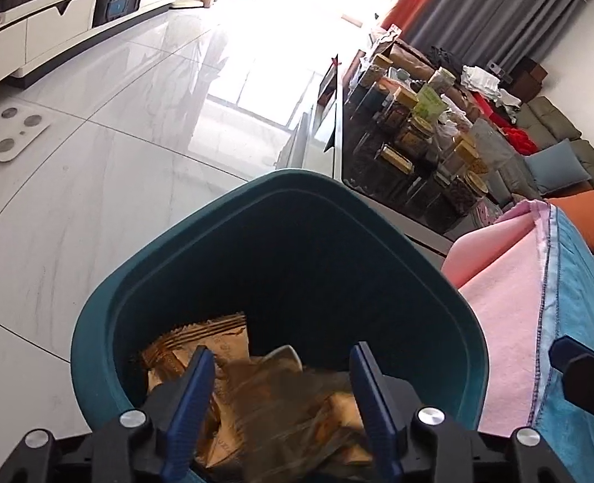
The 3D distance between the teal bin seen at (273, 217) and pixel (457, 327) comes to 5.5 inches.
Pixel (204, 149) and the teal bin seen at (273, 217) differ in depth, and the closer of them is the teal bin seen at (273, 217).
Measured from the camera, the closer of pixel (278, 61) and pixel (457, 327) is pixel (457, 327).
